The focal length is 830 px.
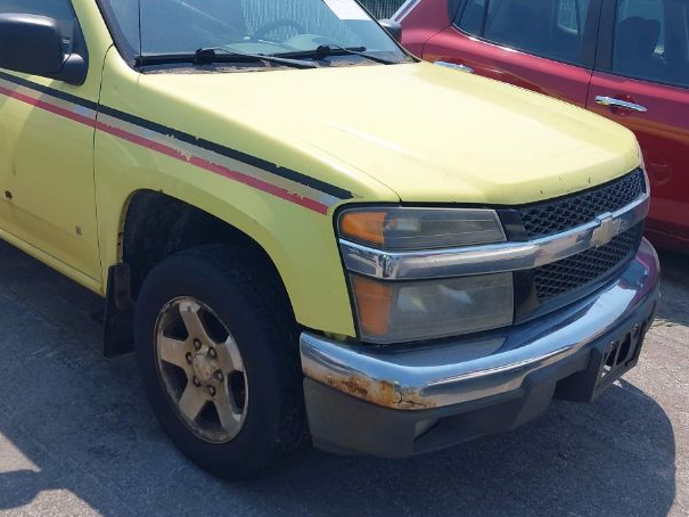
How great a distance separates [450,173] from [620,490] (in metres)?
1.37

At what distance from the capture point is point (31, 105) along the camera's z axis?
3.21 metres

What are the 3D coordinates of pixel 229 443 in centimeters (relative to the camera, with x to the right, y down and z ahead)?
(-38, 61, 273)

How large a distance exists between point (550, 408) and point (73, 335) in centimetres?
217

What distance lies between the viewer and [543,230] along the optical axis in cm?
251

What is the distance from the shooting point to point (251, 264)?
2638mm

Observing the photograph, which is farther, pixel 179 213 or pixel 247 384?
pixel 179 213

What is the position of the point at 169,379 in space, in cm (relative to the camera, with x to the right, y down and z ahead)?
(-62, 43, 292)

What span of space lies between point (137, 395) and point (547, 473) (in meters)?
1.63

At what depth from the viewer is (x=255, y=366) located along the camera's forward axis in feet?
8.20

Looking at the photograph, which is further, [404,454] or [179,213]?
[179,213]

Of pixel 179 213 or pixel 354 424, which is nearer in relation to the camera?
pixel 354 424

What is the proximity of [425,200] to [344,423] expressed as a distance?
67 centimetres

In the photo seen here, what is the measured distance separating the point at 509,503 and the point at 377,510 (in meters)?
0.46

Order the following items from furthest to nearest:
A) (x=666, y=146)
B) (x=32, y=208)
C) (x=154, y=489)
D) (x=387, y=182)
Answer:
(x=666, y=146) → (x=32, y=208) → (x=154, y=489) → (x=387, y=182)

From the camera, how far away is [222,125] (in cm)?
255

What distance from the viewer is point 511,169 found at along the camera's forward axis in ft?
8.30

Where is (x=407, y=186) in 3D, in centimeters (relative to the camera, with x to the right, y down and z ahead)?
(17, -20, 228)

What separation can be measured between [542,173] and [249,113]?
0.93 meters

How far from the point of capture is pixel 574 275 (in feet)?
8.92

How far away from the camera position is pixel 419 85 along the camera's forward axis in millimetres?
3295

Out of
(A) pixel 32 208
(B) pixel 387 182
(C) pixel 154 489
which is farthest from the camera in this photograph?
(A) pixel 32 208

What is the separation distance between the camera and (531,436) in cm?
326
